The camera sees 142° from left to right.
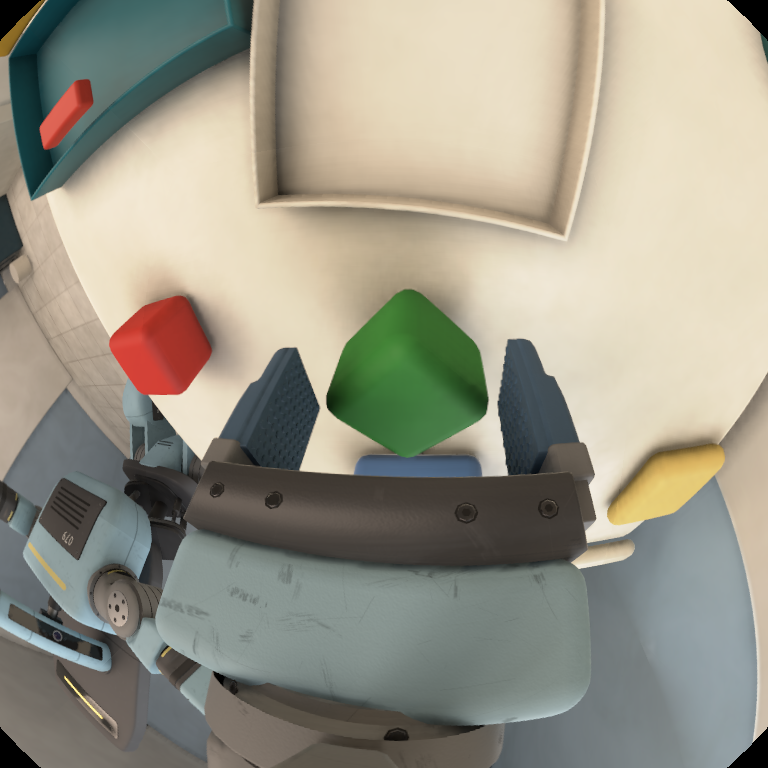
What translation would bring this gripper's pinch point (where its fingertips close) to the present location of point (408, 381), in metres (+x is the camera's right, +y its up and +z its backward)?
(0.002, -0.002, 0.011)

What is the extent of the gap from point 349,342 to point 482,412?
3.05 inches

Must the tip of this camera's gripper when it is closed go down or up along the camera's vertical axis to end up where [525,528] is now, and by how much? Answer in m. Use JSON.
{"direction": "down", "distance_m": 0.032}

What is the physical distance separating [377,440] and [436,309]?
0.070 m

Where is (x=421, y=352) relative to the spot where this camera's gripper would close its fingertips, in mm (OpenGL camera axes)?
(6, 9, 16)

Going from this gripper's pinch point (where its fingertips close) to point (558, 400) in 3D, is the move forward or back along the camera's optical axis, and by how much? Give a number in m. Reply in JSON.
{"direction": "back", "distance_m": 0.047}

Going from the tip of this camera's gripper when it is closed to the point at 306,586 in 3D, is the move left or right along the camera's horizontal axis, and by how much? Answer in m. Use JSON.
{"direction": "left", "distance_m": 0.023}

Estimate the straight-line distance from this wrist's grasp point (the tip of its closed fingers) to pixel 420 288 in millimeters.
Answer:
69

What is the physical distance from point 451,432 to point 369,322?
67 millimetres

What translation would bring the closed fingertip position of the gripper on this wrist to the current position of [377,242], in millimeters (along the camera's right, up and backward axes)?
(-11, 74, -27)

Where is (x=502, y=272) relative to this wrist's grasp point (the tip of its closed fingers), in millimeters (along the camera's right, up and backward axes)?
(59, 60, -28)

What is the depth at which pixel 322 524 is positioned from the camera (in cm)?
6.0

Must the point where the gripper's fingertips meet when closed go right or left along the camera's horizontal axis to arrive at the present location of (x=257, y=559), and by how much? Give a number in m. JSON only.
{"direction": "left", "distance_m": 0.034}

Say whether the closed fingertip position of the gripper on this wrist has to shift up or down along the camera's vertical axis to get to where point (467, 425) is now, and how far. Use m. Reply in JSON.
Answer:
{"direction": "down", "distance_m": 0.021}

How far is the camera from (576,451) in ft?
0.225

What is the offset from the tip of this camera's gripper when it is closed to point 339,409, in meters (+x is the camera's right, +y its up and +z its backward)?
(-0.028, -0.014, -0.007)

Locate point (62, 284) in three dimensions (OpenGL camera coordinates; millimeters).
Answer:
(-2246, 695, -1245)

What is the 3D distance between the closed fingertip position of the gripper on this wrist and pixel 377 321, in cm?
3.0

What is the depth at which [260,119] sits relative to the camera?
9.7 centimetres

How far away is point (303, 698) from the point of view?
0.104ft
